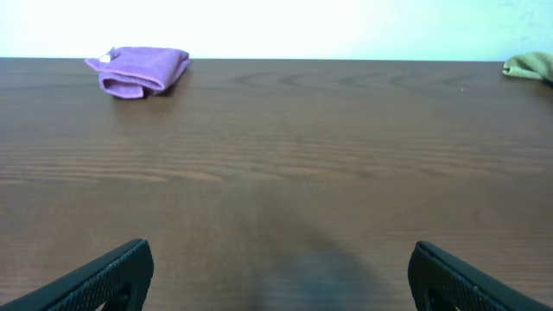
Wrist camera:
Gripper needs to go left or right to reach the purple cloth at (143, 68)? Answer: left
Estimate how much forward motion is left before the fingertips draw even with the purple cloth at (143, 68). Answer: approximately 0.384m
